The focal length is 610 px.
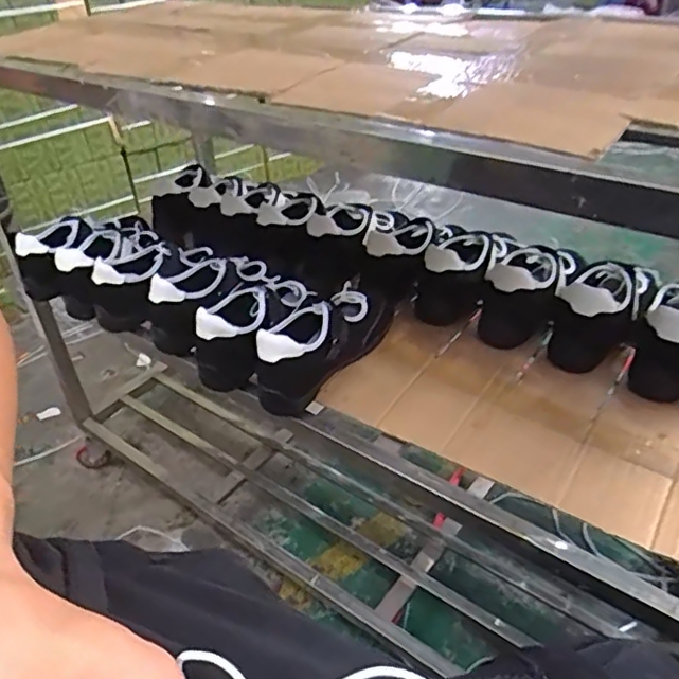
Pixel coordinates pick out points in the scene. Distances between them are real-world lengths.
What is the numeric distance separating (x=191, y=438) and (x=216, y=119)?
0.809m

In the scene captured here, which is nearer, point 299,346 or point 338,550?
point 299,346

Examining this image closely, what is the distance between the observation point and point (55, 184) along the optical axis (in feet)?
6.946

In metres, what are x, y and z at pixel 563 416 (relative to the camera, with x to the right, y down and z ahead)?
(0.252, 0.088, 0.703)

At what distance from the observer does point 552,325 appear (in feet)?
2.725

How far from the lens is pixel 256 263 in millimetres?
924

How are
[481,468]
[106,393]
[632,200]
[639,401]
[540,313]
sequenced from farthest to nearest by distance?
[106,393] > [540,313] > [639,401] > [481,468] > [632,200]

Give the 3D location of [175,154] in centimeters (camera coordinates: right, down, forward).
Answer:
(-64.0, -72.1, 237.6)

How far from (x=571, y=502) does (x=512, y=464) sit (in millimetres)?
73

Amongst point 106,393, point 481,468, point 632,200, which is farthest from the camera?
point 106,393

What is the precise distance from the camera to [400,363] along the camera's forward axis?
823 millimetres

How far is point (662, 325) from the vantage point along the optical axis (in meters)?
0.705

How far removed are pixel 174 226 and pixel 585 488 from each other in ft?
2.712

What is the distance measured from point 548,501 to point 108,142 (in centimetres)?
202.3

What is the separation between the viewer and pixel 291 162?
278.7 cm

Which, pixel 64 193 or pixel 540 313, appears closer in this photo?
pixel 540 313

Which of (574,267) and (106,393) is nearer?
(574,267)

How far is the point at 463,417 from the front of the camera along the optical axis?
2.389ft

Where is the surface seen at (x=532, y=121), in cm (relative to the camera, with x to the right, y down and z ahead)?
(15.5, -17.6, 50.2)

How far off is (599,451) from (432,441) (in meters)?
0.174

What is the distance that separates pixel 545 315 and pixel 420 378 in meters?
0.196

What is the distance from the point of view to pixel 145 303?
0.832 metres

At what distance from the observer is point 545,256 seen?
2.767 feet
